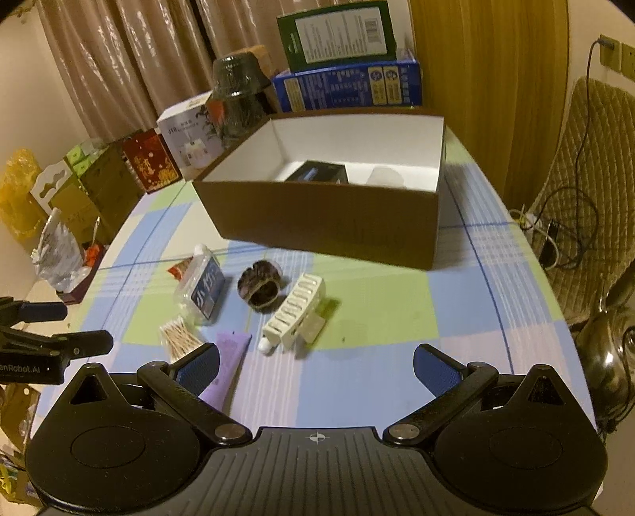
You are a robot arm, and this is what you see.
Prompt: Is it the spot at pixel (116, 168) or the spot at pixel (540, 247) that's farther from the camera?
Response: The spot at pixel (116, 168)

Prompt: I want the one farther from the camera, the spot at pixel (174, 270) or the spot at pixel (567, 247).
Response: The spot at pixel (567, 247)

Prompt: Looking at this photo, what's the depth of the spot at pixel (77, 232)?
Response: 103.5 cm

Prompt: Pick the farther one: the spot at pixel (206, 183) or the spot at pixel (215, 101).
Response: The spot at pixel (215, 101)

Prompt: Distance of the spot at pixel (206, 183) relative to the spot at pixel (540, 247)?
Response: 84.6 cm

